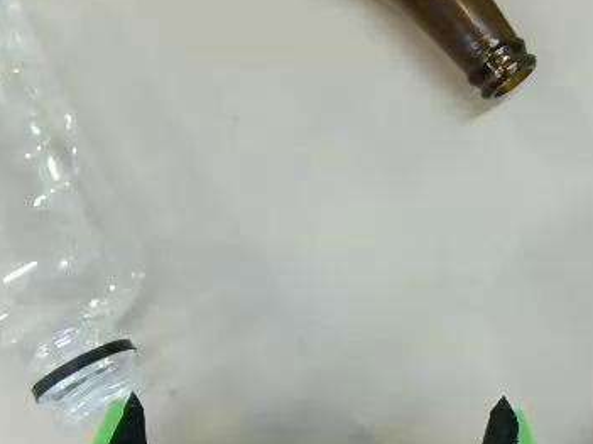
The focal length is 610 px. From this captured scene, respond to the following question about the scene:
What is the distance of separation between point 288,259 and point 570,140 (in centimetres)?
12.9

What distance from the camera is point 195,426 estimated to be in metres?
0.24

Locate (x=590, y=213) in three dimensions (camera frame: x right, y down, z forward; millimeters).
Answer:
(122, -5, 235)

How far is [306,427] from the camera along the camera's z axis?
234 mm

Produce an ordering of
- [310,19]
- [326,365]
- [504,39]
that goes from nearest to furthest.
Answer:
[504,39] → [326,365] → [310,19]

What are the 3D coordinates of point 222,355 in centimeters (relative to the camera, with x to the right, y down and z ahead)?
(-3.0, 5.4, 24.3)

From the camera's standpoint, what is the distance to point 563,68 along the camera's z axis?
246 millimetres

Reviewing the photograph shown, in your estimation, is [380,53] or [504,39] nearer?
[504,39]

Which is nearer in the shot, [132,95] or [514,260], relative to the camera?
[514,260]

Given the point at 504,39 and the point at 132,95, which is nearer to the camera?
the point at 504,39

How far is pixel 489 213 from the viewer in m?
0.24

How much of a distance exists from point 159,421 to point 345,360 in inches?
3.21

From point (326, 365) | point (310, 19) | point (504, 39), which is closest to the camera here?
point (504, 39)

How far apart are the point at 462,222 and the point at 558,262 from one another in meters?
0.04

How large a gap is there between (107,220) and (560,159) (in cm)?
19.4

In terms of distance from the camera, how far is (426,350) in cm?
23.4

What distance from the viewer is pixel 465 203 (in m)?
0.24

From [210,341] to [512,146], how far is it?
149 mm

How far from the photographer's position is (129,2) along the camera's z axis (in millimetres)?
275

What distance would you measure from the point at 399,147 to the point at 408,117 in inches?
0.55

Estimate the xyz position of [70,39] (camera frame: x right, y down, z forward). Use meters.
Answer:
(-0.109, -0.090, 0.276)

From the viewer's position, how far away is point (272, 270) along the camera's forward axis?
0.25 meters

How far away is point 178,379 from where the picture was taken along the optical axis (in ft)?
0.80
